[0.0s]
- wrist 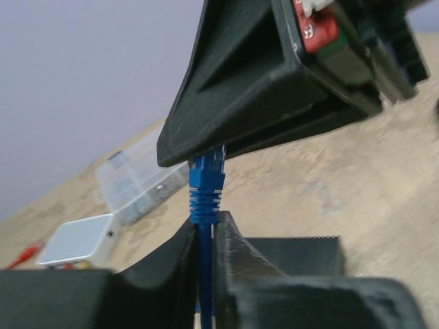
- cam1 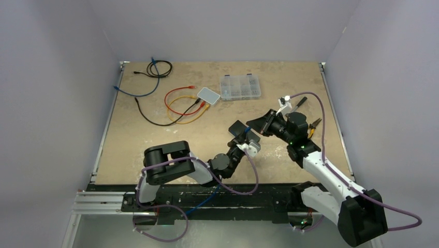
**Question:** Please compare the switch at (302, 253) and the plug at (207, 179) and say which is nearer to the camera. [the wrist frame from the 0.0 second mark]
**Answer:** plug

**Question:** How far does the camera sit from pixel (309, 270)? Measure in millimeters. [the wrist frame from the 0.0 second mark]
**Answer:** 228

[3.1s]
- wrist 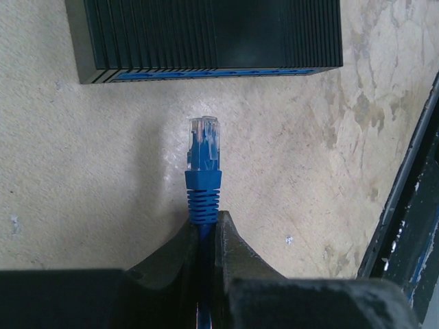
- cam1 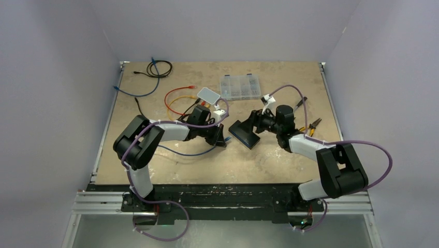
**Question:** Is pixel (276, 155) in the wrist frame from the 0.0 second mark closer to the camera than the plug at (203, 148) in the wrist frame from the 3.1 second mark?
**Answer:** Nope.

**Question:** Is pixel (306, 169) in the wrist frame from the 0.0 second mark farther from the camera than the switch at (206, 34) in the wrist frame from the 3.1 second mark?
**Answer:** Yep.

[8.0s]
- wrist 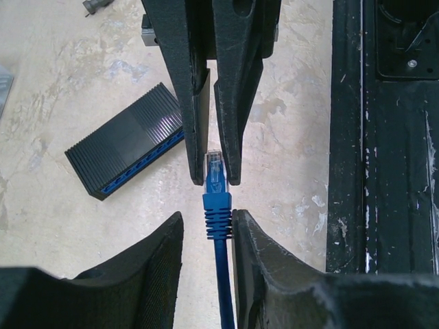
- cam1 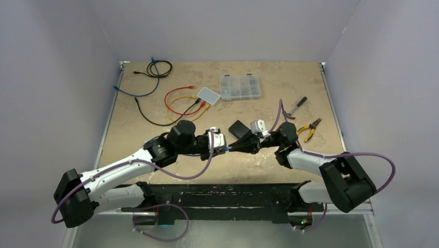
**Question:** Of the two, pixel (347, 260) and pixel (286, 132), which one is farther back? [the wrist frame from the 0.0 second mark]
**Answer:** pixel (347, 260)

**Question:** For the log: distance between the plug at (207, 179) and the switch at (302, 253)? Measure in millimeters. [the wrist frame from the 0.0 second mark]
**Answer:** 159

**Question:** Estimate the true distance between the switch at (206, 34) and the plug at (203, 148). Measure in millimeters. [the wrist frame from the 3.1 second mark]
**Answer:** 47

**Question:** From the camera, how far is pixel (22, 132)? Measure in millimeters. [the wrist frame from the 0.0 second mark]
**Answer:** 559

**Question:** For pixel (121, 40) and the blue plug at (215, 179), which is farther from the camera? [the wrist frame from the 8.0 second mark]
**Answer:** pixel (121, 40)

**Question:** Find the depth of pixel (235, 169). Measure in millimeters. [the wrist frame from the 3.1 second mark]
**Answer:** 167

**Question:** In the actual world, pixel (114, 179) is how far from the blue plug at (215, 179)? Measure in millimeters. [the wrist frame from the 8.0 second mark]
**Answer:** 214

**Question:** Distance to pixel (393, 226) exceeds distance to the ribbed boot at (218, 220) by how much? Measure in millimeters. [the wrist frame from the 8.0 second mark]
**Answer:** 146

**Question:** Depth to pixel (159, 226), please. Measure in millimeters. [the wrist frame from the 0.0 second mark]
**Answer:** 384

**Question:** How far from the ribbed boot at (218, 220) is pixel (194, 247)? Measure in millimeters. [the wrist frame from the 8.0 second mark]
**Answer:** 184

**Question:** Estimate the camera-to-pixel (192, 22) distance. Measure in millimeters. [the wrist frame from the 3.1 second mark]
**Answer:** 117

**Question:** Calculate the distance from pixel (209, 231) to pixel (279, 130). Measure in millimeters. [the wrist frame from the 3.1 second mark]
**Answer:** 91

